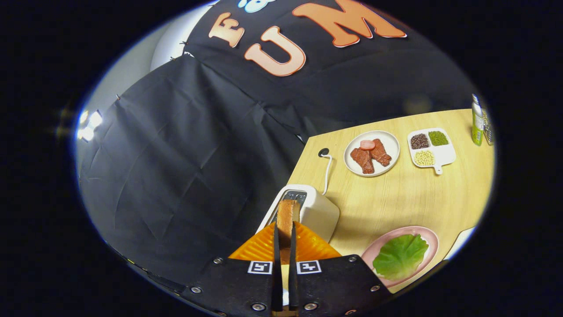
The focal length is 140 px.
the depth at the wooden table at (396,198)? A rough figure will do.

29 centimetres.

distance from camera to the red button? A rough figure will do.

Not in this picture.

